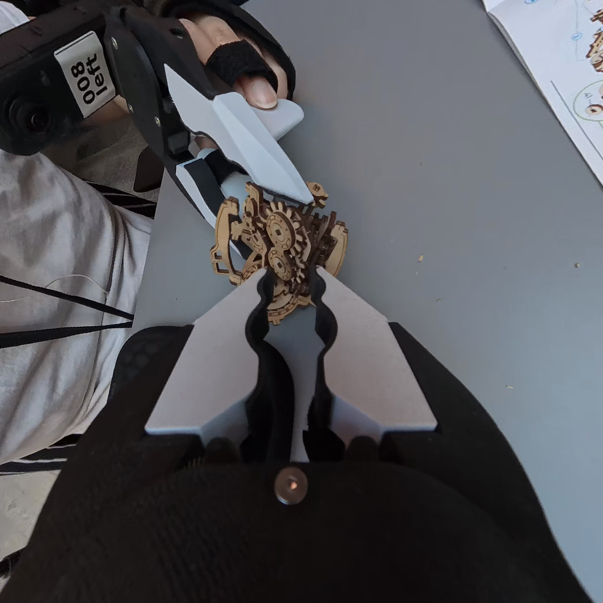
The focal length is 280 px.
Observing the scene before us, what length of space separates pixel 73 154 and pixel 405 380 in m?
3.00

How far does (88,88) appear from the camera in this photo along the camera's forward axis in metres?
0.17

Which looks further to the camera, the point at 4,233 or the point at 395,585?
the point at 4,233

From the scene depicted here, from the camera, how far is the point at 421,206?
17.4 cm

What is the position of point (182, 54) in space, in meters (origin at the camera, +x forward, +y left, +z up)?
(0.124, 0.056, 0.116)

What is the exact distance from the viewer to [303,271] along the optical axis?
14.8cm

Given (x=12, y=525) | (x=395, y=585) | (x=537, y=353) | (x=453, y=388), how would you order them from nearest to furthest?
(x=395, y=585) → (x=453, y=388) → (x=537, y=353) → (x=12, y=525)

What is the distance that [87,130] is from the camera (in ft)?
6.84

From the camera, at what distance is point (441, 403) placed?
7.0 cm

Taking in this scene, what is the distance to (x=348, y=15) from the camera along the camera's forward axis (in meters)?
0.23

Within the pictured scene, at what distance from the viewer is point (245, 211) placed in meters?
0.14

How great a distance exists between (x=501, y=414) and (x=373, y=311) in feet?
0.31

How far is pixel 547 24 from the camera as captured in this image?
0.16 m

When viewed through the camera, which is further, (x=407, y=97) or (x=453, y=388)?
(x=407, y=97)

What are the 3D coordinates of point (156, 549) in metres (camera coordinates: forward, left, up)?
(0.044, 0.023, -0.038)

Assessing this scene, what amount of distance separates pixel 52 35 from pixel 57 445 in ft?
1.94

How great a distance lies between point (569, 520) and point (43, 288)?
0.41 metres

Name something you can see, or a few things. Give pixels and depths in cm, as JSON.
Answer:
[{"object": "open instruction booklet", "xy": [573, 51], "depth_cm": 14.9}]
